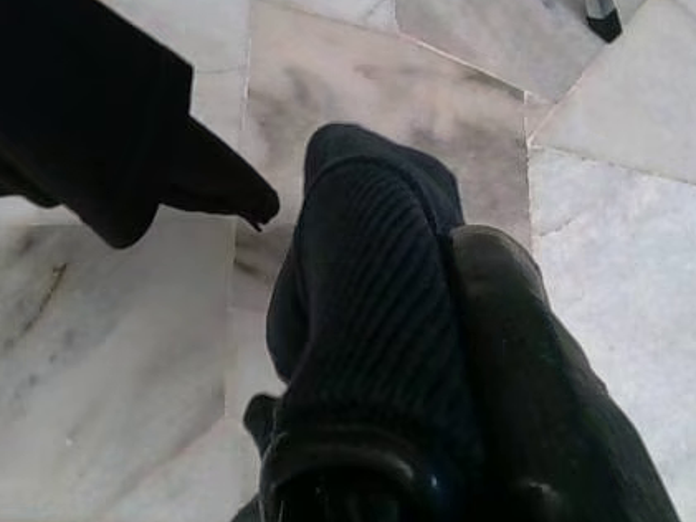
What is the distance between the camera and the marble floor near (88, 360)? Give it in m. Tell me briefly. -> In camera coordinates, the marble floor near (88, 360) has a depth of 0.726 m.
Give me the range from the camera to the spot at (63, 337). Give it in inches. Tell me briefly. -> The range from the camera to the spot at (63, 337) is 28.9 in.
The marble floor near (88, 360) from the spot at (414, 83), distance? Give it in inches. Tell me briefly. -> The 3D distance between the marble floor near (88, 360) and the spot at (414, 83) comes to 18.9 in.
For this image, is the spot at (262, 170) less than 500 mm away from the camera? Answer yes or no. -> no
